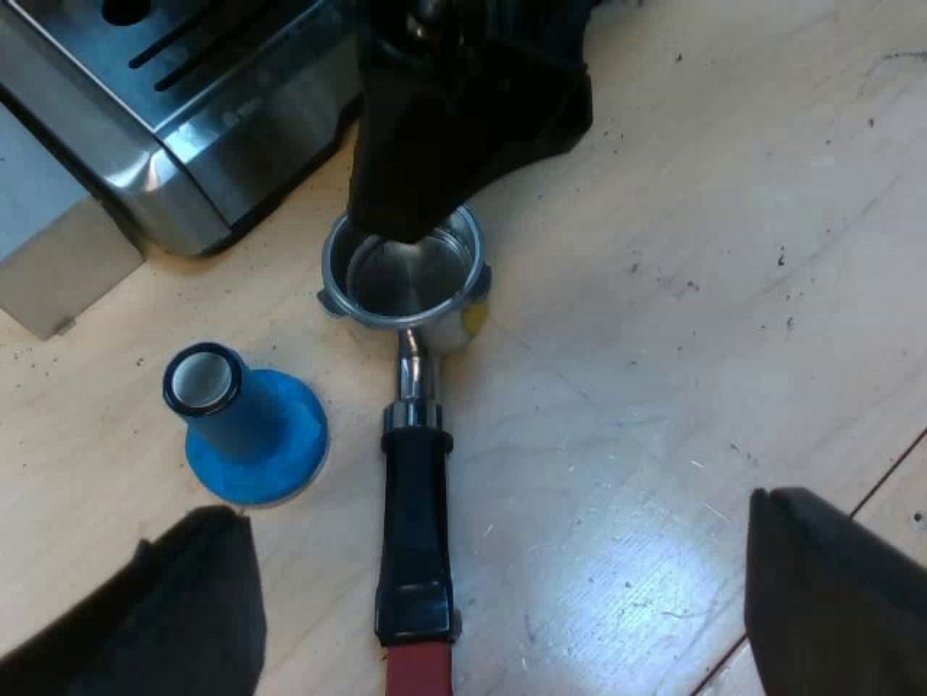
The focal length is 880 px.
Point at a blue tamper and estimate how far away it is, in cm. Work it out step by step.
Pixel: (255, 421)
Endpoints: (211, 490), (264, 369)
Size in the image = sqrt((264 - 211)^2 + (490 - 369)^2) = 132 px
True size ≈ 4.7 cm
Distance from the camera = focal length * true size / size in the image = 880 * 4.7 / 132 = 31.3 cm
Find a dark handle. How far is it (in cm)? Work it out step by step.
Pixel: (416, 590)
Endpoints: (414, 428), (414, 641)
Size in the image = 641 - 428 = 213 px
True size ≈ 7.0 cm
Distance from the camera = focal length * true size / size in the image = 880 * 7.0 / 213 = 28.9 cm
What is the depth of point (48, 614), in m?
0.31
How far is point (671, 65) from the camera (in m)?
0.39
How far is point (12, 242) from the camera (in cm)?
30.8
